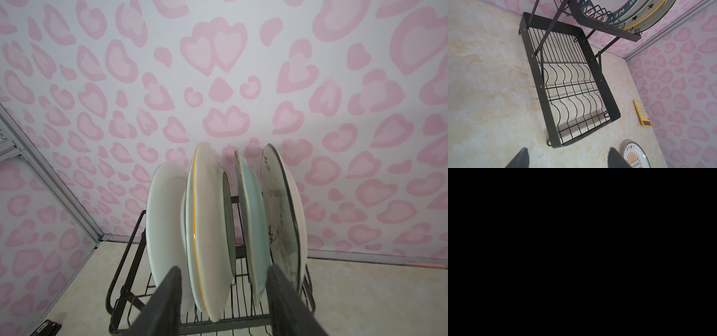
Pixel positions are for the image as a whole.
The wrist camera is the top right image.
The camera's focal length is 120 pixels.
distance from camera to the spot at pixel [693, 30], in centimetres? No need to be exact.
71 centimetres
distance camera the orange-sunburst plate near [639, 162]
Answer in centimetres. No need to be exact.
53 centimetres
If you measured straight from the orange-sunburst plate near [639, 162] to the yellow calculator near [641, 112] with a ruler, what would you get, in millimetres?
247 millimetres
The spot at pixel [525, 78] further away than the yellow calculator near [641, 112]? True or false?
false
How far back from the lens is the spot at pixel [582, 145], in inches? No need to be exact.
15 inches
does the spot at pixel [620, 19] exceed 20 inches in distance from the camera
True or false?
false
